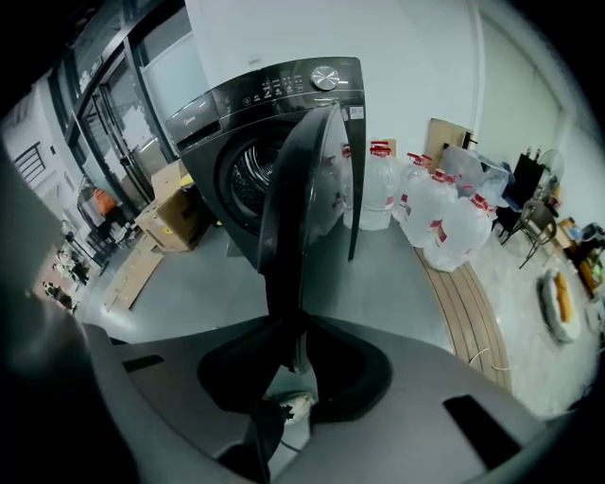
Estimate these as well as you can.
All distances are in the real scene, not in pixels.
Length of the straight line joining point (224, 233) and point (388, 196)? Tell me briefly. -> Just about 123.5 centimetres.
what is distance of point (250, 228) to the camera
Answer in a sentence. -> I'd estimate 59.3 centimetres.
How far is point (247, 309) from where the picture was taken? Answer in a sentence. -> I'd say 68.8 centimetres.
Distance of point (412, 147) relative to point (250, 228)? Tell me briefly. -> About 140.4 centimetres, straight-line.
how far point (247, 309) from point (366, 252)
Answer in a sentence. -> My estimate is 72.3 centimetres.
